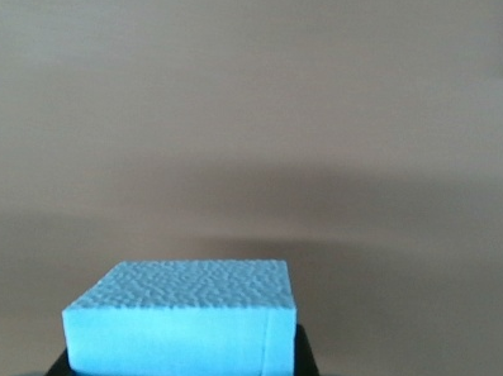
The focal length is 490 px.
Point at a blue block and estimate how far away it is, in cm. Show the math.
Pixel: (181, 344)
Edge pixels: (71, 365), (293, 365)
Span in pixels = 293 - 71 = 222 px
True span ~ 5.7 cm
Depth = focal length * true span / span in pixels = 490 * 5.7 / 222 = 12.6 cm
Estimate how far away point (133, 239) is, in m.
0.280
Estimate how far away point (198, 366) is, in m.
0.123
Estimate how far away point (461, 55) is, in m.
0.270
